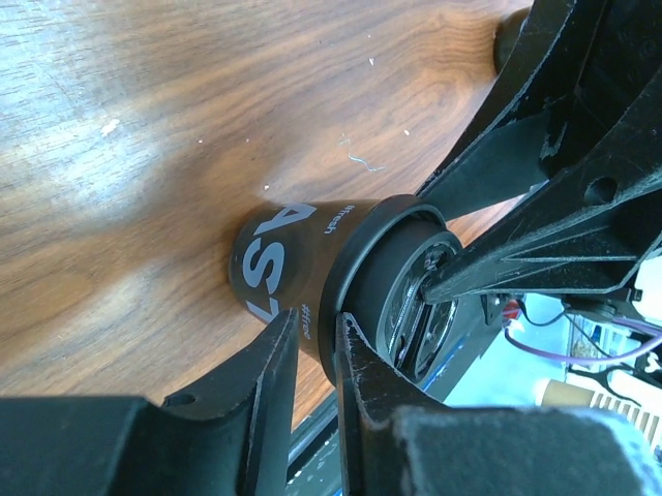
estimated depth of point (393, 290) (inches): 5.7
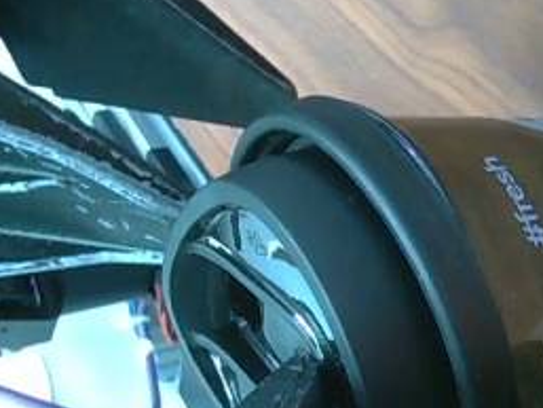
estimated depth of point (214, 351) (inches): 6.8
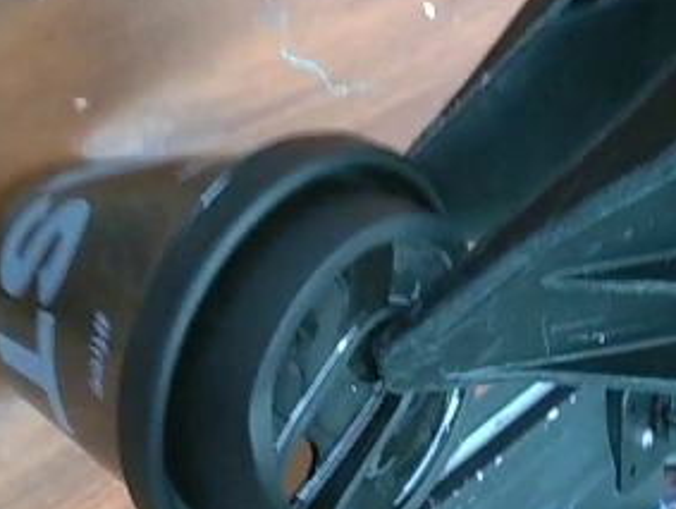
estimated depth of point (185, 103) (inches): 10.4
